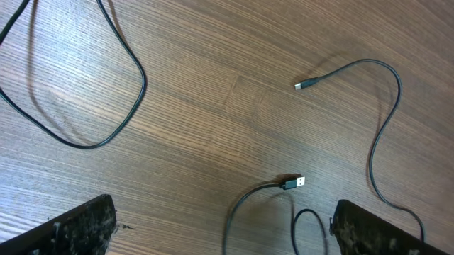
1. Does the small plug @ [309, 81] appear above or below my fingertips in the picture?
above
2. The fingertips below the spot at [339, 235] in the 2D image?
no
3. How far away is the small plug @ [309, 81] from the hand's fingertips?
223mm
